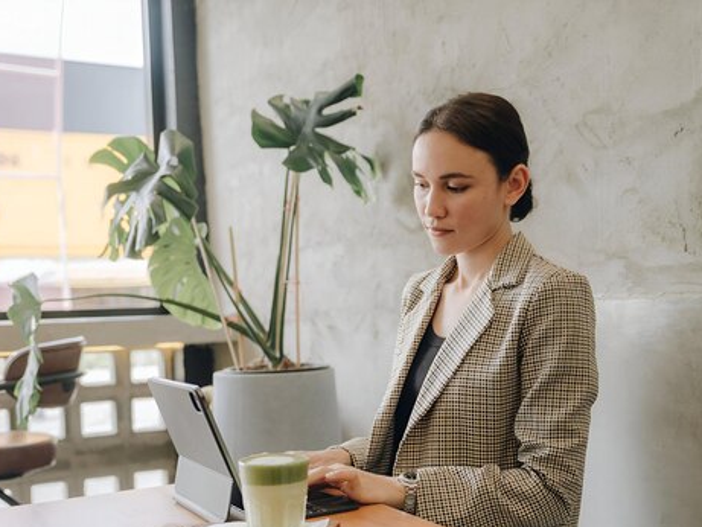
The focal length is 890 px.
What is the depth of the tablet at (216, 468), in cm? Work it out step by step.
Opposite edges: (147, 379), (328, 514)
Physical size ≈ 32.3 cm
Apparent size = √((328 − 147)² + (514 − 379)²) = 226 px
Depth = focal length × physical size ÷ apparent size = 890 × 32.3 ÷ 226 = 127.2 cm
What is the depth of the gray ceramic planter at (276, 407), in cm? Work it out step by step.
Opposite edges: (212, 411), (339, 411)
Physical size ≈ 37.9 cm
Apparent size = 339 − 212 = 127 px
Depth = focal length × physical size ÷ apparent size = 890 × 37.9 ÷ 127 = 265.6 cm
